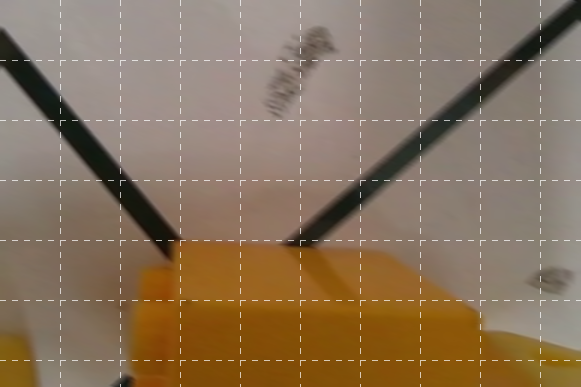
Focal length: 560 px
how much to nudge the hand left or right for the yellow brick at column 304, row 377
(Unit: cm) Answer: 0.6 cm right.
